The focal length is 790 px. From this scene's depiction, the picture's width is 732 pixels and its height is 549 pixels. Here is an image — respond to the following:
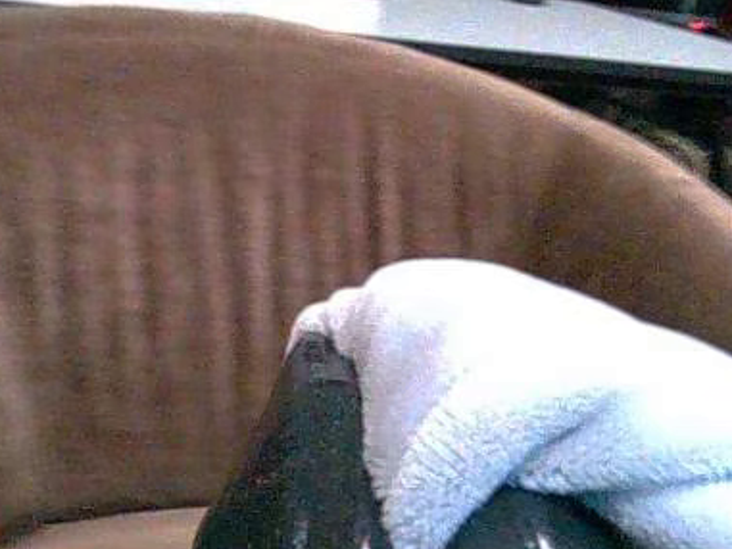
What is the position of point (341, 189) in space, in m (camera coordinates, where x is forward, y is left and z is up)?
(0.607, 0.021, 0.065)

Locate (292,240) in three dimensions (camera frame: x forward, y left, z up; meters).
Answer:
(0.596, 0.057, 0.025)

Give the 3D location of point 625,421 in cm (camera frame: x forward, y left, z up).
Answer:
(6.2, -2.0, -1.2)

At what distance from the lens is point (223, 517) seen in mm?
65

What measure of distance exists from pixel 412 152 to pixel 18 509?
0.398 meters

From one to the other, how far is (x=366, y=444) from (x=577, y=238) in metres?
0.573

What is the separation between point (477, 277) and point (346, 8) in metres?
0.962

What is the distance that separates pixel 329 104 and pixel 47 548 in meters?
0.395

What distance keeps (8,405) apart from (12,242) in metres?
0.111

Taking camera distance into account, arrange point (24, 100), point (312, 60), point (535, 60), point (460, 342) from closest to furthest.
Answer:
1. point (460, 342)
2. point (24, 100)
3. point (312, 60)
4. point (535, 60)

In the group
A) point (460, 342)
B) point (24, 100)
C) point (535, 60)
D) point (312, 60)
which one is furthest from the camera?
point (535, 60)

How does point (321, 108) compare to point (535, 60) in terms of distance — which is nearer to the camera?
point (321, 108)

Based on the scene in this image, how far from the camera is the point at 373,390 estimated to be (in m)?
0.073

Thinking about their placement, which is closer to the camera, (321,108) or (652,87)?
(321,108)

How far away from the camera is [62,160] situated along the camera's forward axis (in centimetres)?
52.5

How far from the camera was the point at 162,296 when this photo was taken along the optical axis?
56.0 cm

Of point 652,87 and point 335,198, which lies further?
point 652,87

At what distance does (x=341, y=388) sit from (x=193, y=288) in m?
0.508

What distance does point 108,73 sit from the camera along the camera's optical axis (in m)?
0.549

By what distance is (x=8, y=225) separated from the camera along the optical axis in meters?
0.506

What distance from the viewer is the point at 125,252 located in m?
0.545

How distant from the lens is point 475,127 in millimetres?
640

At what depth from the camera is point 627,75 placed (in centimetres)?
91.7
